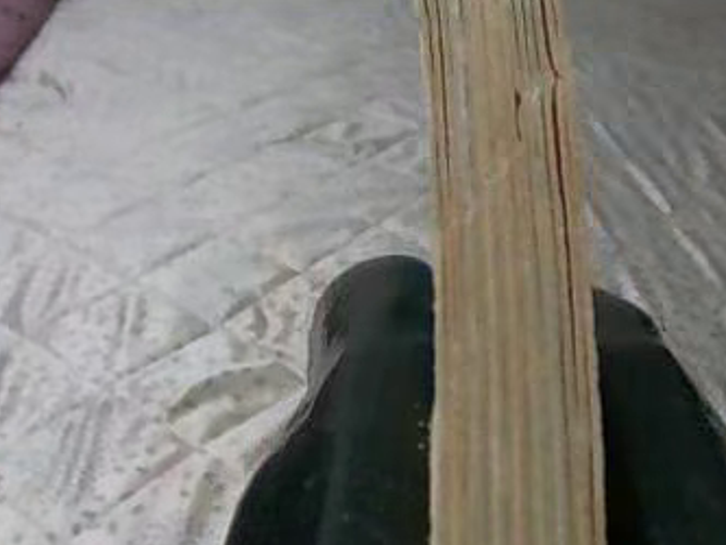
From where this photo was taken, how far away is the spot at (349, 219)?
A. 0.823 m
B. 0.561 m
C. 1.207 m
A

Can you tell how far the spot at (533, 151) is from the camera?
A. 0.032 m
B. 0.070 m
B

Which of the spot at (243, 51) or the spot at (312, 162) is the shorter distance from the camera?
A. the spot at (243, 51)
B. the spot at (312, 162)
B

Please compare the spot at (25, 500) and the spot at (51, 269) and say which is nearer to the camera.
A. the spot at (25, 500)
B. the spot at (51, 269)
A

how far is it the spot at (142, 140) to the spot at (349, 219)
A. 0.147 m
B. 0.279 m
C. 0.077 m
B

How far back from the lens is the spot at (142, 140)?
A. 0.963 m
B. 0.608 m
A

